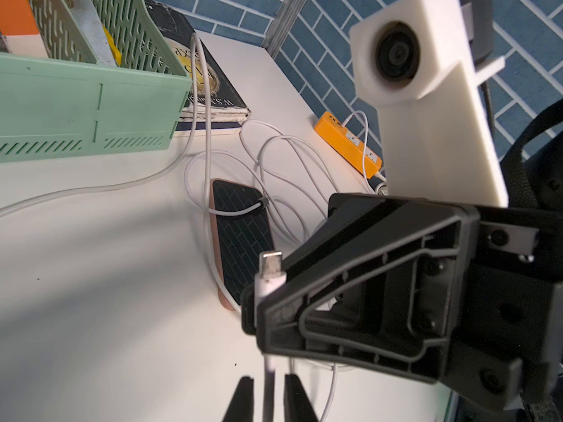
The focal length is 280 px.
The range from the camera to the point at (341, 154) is 58.4 cm.
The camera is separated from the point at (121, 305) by 20.3 cm.
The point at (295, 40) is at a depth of 68.2 cm.
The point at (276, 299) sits 9.2 cm from the camera.
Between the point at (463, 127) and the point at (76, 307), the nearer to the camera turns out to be the point at (463, 127).
